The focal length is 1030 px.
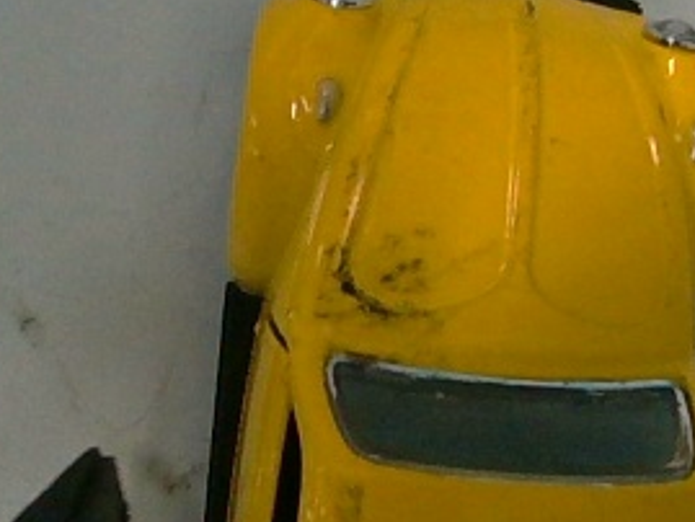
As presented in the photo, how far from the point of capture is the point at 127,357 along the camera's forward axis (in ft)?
0.35

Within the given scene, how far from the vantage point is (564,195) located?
8.5cm

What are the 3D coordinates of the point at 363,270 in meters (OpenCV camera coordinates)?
(0.001, 0.001, 0.083)

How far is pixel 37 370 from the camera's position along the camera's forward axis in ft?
0.34

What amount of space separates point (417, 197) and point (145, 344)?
38 millimetres

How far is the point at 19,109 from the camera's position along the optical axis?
10.1cm

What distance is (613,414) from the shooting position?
83 mm

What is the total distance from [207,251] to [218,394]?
15 mm

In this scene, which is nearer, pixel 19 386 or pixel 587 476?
pixel 587 476

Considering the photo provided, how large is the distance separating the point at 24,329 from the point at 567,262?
0.06m

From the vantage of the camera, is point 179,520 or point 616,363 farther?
point 179,520

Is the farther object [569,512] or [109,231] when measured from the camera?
[109,231]

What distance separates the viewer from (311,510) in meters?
0.08

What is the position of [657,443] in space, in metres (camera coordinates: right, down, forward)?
(0.024, 0.014, 0.082)

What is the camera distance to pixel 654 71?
0.09 metres

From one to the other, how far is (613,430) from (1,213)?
62 mm

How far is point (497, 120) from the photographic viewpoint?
0.278ft

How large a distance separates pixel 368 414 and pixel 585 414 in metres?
0.02

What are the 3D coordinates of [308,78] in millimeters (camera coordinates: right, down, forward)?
(-3, -15, 87)

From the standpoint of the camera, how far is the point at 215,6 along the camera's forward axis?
0.343 feet

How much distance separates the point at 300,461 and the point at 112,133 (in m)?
0.04
